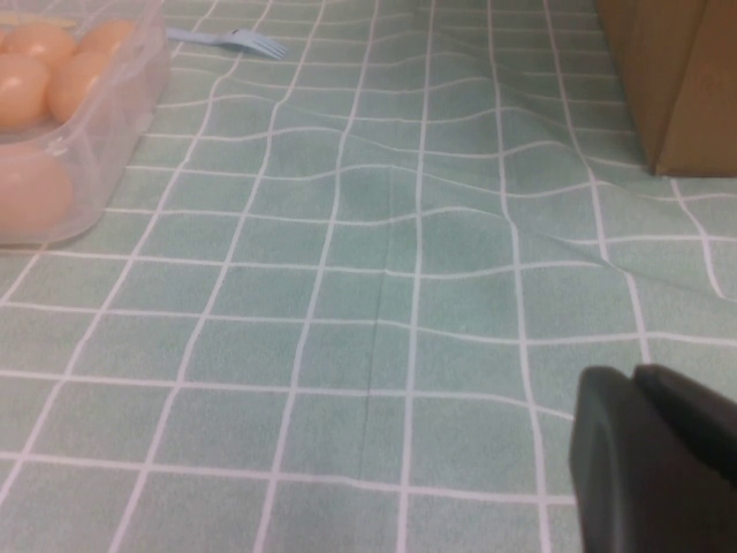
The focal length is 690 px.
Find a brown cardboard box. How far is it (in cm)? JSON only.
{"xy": [674, 46], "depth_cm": 35.5}
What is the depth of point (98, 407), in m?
0.27
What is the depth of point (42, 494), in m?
0.24
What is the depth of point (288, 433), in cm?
25.9
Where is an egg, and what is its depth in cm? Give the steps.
Position in the image: (24, 75)
Edge pixels: (25, 57), (25, 126)
Size in pixels = 126 - 57 = 69 px
True size ≈ 3.9 cm
Depth = focal length × true size / size in pixels = 690 × 3.9 / 69 = 39.0 cm
